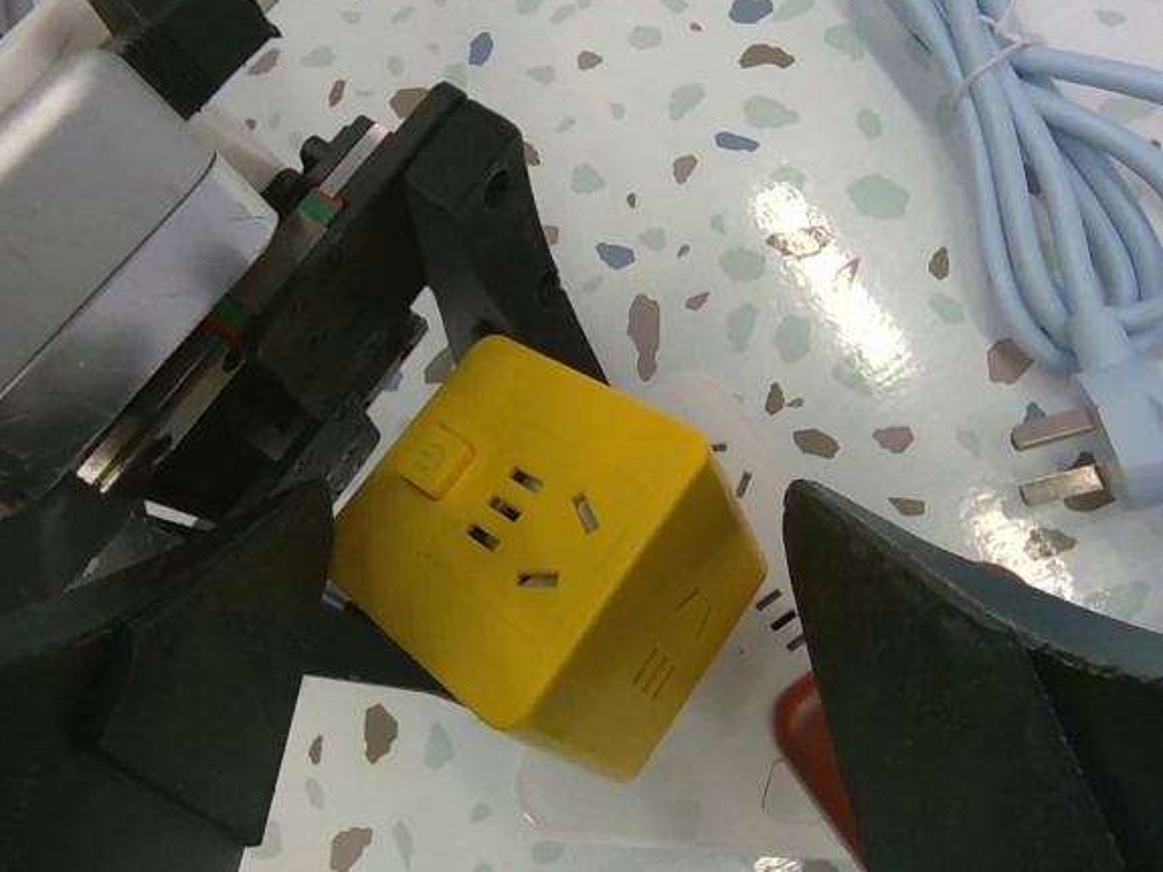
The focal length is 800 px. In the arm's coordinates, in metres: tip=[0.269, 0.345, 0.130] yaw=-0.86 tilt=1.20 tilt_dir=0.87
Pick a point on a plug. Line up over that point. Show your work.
Plug: pixel (1133, 413)
Spot straight below the gripper: (554, 500)
Gap right in the image ≈ 0.112 m
Gap up in the image ≈ 0.023 m
Image right, in the arm's axes = (cos(yaw), sin(yaw)) = (cos(-0.86), sin(-0.86)) = (0.652, -0.758)
Image up, in the arm's axes = (-sin(yaw), cos(yaw)) = (0.758, 0.652)
Move = gap right × image right + gap up × image up = 0.112 × (0.652, -0.758) + 0.023 × (0.758, 0.652) = (0.090, -0.070) m
Target = tip + move = (0.269, 0.345) + (0.090, -0.070) = (0.359, 0.275) m
Length of the move = √(0.090² + (-0.070)²) = 0.114 m
Lined up already (within 0.02 m)? 0.114 ≥ 0.02, so no
